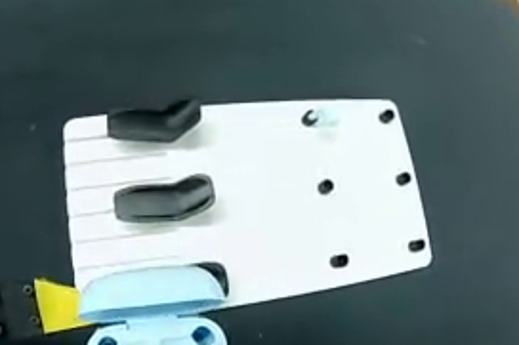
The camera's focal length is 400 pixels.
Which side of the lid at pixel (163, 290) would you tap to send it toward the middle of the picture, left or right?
Left.
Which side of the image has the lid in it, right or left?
Left.
